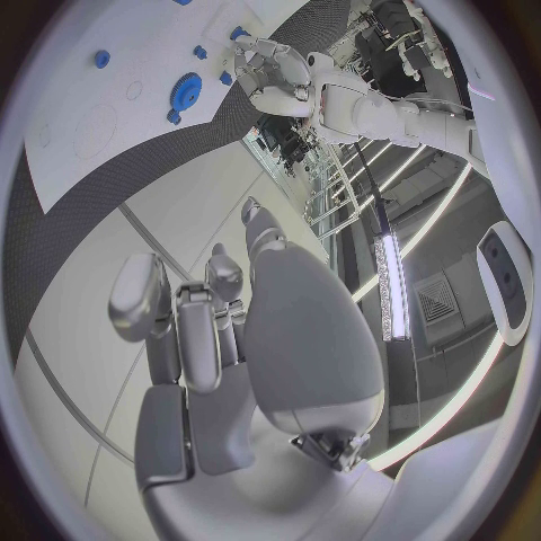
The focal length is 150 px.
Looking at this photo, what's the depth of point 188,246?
About 36.6 inches from the camera.

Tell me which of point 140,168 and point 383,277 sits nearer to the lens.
Point 140,168, I think.

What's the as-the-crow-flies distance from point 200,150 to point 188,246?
About 24.7 inches.

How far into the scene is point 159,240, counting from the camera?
Somewhere near 32.1 inches.

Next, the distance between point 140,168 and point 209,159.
Best guess: 36.3 inches.

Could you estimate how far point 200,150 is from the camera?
The camera is 16.1 inches from point 200,150.

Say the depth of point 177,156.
12.8 inches from the camera.

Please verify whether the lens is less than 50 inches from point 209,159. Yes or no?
yes

